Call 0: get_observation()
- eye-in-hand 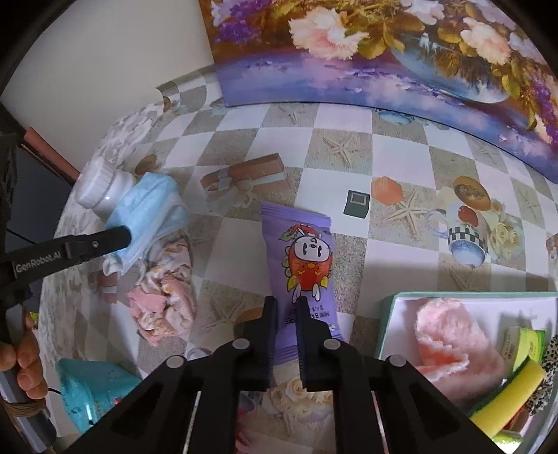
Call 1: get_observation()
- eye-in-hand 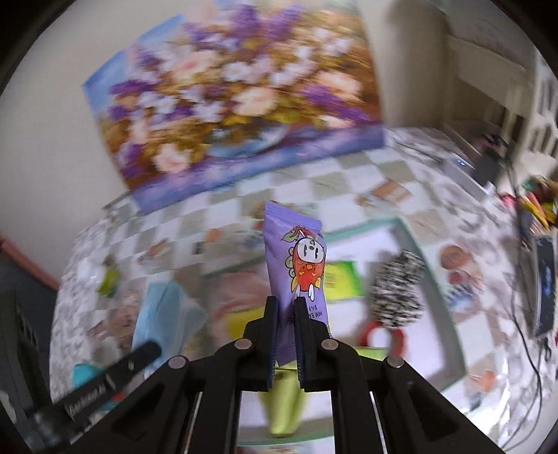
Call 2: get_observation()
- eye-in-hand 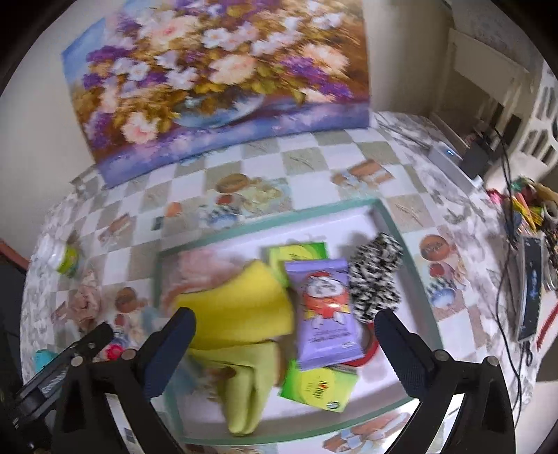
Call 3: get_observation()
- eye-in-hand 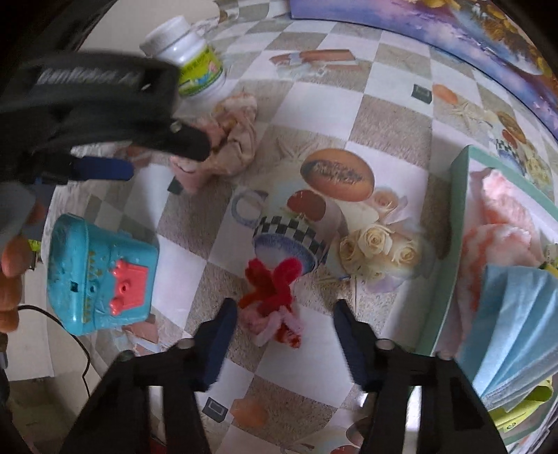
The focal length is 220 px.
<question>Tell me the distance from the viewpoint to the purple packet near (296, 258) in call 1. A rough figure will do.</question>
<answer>13 cm</answer>
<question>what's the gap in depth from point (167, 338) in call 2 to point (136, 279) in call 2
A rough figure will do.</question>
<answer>18 cm</answer>
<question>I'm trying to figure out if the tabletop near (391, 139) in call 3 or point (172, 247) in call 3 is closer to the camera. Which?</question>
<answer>the tabletop near (391, 139) in call 3</answer>
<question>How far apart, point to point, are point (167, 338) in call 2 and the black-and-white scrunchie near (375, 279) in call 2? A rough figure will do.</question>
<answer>19 cm</answer>
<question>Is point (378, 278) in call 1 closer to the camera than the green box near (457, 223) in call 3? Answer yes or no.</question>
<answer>no</answer>
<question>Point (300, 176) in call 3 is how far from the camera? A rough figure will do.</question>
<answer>15 cm</answer>
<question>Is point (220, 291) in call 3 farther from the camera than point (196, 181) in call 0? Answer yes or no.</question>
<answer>no</answer>
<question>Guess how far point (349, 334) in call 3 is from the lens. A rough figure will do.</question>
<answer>9 cm</answer>
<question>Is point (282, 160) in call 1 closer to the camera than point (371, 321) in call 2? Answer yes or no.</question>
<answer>no</answer>
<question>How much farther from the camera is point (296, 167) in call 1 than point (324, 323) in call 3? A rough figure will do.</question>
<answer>27 cm</answer>
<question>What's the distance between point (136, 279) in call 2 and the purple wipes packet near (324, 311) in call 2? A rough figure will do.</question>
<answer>26 cm</answer>
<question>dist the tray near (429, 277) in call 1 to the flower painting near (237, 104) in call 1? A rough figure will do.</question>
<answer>41 cm</answer>
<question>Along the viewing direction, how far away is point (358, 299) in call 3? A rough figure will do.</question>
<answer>13 cm</answer>
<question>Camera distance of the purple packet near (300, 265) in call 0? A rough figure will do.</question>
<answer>12 cm</answer>
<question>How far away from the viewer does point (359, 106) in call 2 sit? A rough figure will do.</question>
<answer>32 cm</answer>
